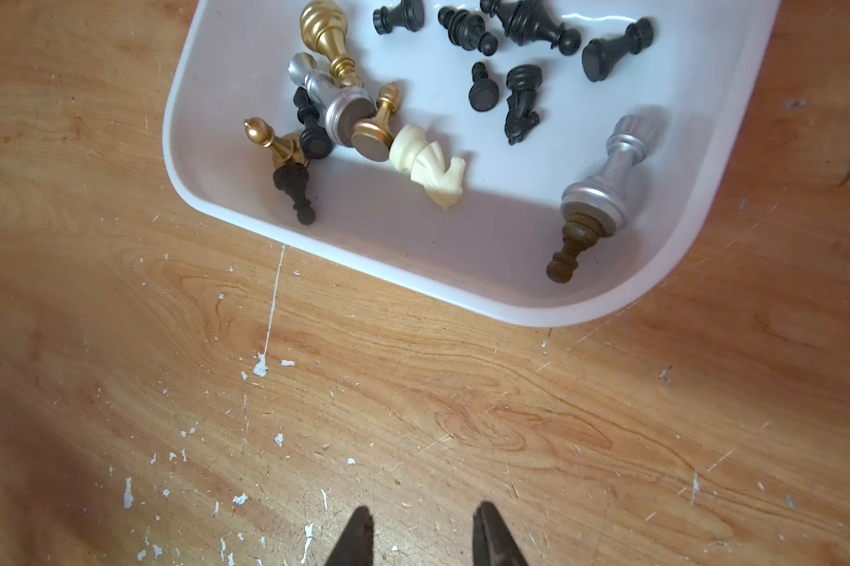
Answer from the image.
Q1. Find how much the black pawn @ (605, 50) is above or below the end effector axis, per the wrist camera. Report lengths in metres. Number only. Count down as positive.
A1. -0.111

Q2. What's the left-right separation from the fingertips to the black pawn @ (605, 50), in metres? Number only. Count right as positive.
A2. +0.081

